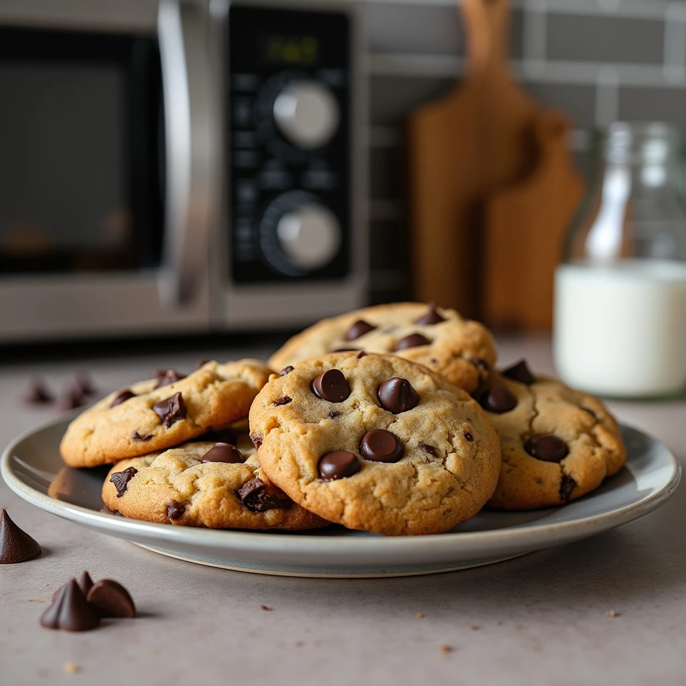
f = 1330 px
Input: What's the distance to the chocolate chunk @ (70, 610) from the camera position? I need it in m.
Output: About 0.441m.
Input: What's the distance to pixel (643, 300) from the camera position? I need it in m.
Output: About 0.823m.
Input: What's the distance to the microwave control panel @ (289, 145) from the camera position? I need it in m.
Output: About 0.934m.
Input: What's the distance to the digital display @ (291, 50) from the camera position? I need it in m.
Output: About 0.931m.
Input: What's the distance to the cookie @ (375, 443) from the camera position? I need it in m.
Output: About 0.477m.
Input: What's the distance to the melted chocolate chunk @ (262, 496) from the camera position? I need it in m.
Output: About 0.474m.
